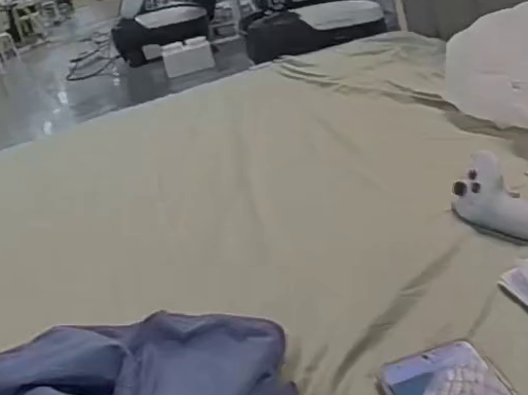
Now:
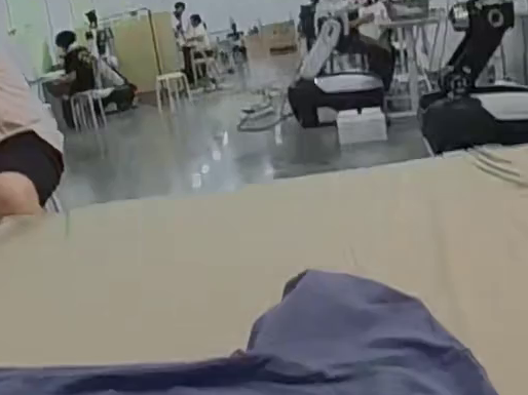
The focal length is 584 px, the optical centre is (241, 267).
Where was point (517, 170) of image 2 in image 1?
[320, 72]
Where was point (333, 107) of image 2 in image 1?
[158, 42]
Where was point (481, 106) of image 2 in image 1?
[300, 19]
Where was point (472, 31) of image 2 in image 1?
out of view
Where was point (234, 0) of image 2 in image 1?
out of view
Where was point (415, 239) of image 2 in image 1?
[216, 151]
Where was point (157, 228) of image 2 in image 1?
out of view
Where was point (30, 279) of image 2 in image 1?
out of view
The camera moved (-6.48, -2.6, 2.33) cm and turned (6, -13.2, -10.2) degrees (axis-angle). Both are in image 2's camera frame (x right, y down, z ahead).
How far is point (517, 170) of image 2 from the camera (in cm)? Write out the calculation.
In image 1: (320, 72)
Lens distortion: too large to triangulate
Depth by eye ~ 97.1 cm
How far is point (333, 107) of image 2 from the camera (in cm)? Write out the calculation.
In image 1: (158, 42)
Lens distortion: too large to triangulate
Depth by eye ~ 397.9 cm
